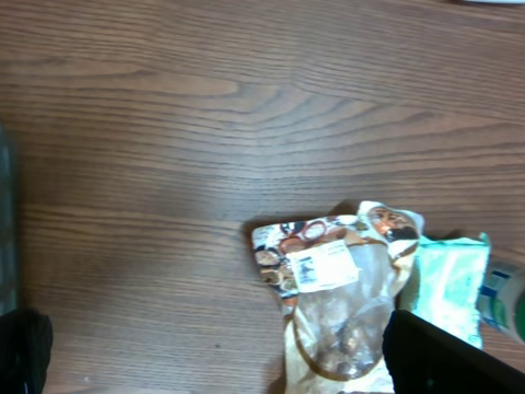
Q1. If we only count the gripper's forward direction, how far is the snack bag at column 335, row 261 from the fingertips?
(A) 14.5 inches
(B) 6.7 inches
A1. B

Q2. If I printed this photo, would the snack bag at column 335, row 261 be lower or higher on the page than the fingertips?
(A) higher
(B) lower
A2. A

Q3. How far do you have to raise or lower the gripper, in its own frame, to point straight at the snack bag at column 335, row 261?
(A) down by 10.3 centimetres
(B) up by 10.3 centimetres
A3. A

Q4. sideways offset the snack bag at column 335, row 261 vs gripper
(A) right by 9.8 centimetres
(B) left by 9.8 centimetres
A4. A

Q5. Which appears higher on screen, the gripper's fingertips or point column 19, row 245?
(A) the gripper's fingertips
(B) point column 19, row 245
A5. B

